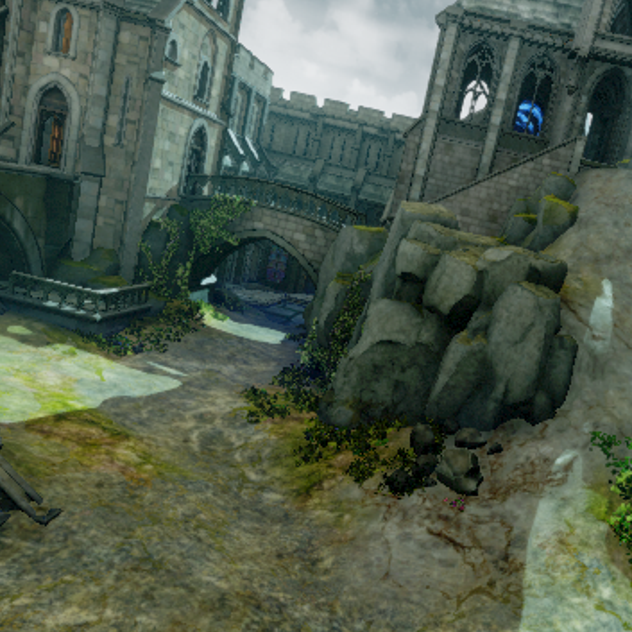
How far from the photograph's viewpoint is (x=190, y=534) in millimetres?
12669

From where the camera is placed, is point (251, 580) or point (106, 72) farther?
point (106, 72)

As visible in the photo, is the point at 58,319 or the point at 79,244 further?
the point at 79,244

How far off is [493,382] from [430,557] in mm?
5539

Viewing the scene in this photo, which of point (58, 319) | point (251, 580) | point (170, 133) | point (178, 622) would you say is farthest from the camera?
point (170, 133)

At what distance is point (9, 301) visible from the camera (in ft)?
81.2

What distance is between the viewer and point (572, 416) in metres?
15.0

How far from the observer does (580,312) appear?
1738 centimetres

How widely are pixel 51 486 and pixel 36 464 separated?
2.45 feet

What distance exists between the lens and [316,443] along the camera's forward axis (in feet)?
58.3

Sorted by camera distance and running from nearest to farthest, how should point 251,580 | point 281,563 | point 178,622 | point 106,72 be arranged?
point 178,622 < point 251,580 < point 281,563 < point 106,72

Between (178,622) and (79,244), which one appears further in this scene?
(79,244)

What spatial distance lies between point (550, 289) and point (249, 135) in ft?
109

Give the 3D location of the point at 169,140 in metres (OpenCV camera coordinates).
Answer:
(-6.69, -8.39, 28.84)

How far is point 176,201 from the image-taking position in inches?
1219

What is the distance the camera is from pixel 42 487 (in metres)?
12.7

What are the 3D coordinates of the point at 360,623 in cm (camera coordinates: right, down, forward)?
(93, 589, 1104)

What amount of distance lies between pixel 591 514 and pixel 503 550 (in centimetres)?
236

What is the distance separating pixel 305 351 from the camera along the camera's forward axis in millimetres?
27577

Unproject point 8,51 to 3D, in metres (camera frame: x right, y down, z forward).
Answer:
(-13.16, -11.69, 27.81)

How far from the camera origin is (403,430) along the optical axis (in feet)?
57.3

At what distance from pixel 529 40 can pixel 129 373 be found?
2491cm

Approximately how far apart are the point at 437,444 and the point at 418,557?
3859mm
